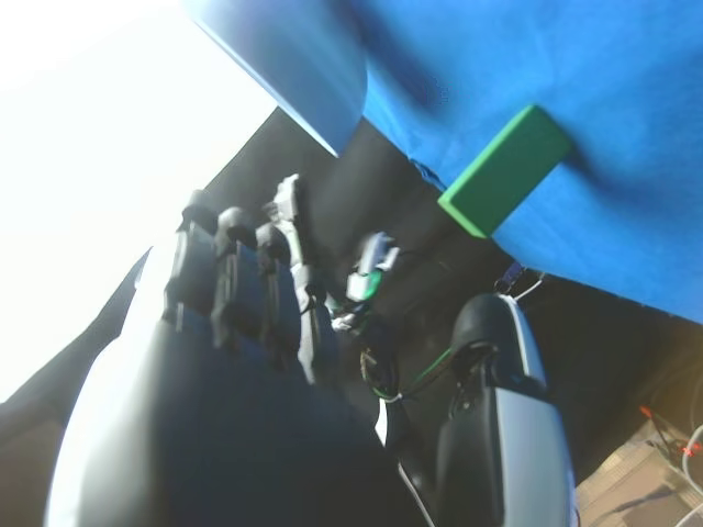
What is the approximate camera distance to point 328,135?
0.219m

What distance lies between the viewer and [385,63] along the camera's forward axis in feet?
0.728
